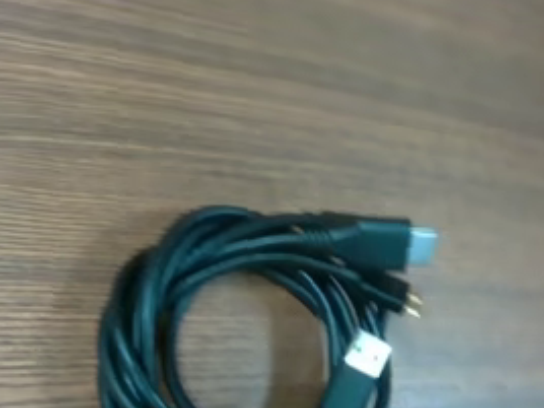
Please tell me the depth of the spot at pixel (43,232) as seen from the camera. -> 24.2 centimetres
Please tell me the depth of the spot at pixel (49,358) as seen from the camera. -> 23.0 centimetres
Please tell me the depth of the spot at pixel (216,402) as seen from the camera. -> 25.6 centimetres
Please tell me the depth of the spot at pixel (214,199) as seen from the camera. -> 28.3 centimetres
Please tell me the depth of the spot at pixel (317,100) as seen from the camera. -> 32.8 centimetres
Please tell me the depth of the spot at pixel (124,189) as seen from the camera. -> 26.4 centimetres
